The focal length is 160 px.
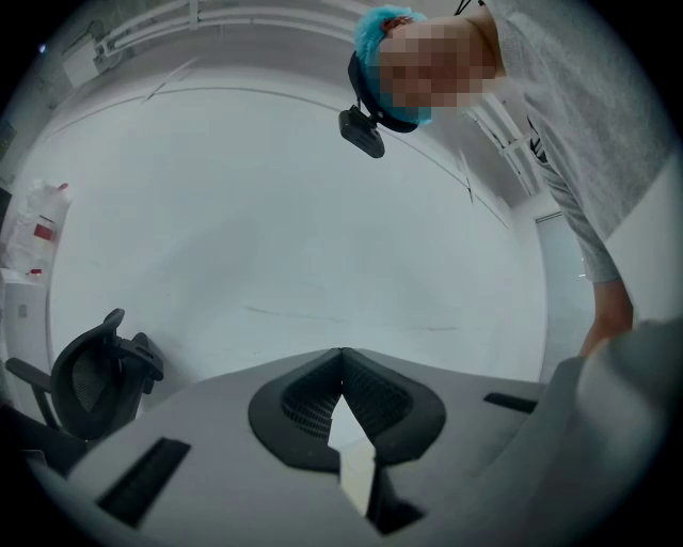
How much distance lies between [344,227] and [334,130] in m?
0.54

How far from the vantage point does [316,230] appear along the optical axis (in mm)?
559

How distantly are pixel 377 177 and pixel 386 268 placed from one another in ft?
1.44

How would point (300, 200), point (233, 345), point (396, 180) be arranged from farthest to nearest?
point (396, 180) → point (300, 200) → point (233, 345)

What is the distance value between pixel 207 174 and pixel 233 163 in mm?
106

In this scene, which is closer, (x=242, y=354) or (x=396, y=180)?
(x=242, y=354)

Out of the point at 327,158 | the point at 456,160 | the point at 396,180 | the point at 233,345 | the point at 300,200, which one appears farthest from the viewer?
the point at 456,160

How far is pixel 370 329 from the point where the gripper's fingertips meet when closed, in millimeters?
503

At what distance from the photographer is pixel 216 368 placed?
38.6 cm

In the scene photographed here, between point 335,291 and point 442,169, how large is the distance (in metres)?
1.16

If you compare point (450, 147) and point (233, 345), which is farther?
point (450, 147)

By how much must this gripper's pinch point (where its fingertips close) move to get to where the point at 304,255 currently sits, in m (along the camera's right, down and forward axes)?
(-0.131, -0.108, 0.423)

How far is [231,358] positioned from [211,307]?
0.17 metres

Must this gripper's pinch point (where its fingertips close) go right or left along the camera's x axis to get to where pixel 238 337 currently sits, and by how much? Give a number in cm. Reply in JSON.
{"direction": "left", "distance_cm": 32.5}

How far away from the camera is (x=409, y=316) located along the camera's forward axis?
643 millimetres

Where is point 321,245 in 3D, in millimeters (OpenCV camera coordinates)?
(-68, -95, 558)

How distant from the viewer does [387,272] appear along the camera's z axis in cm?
63.4

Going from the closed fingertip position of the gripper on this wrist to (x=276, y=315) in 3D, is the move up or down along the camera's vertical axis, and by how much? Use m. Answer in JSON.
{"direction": "down", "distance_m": 0.084}

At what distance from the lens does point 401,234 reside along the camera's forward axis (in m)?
0.69

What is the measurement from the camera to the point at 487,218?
1.09 m

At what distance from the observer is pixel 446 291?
2.457 feet

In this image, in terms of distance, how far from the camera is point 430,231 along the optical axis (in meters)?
0.76

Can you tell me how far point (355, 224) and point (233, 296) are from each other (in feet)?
1.65

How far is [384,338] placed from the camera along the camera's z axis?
1.935 ft

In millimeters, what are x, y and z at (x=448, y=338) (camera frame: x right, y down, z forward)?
(566, 348, 717)

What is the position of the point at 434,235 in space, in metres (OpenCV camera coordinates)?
(0.497, -0.194, 0.770)
